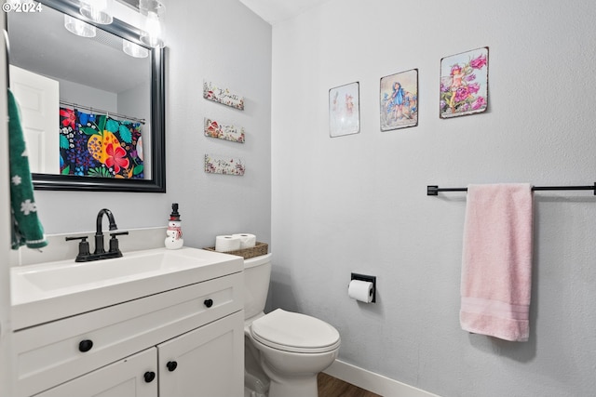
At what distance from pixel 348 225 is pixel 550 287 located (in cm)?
100

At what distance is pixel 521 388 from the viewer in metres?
1.34

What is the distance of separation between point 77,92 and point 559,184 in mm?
2127

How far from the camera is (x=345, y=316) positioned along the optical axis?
6.18 feet

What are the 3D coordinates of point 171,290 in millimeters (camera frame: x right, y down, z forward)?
(-449, 328, 1044)

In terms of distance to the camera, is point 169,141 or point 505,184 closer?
point 505,184

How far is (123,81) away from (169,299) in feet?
3.56

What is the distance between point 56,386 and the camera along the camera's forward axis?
30.9 inches

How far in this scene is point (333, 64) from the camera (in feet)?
6.27

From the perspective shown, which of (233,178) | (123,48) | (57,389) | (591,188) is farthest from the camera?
(233,178)

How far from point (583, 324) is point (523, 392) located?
1.35ft

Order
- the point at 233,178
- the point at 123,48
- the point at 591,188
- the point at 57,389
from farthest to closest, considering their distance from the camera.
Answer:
the point at 233,178 > the point at 123,48 > the point at 591,188 > the point at 57,389

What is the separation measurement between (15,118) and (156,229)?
1.01 meters

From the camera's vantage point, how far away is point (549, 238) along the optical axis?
1.29 metres

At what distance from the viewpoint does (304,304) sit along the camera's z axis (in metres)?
2.08

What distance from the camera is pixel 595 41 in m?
1.21

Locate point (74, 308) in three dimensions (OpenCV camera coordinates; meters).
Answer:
(-0.61, 0.30, 0.81)

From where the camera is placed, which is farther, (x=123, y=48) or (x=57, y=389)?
(x=123, y=48)

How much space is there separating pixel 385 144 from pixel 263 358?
4.46 ft

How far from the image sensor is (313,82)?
201cm

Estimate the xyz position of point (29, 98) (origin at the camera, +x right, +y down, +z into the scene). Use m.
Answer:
(-1.04, -0.39, 1.14)

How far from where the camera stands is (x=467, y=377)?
147 centimetres

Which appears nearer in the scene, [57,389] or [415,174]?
[57,389]
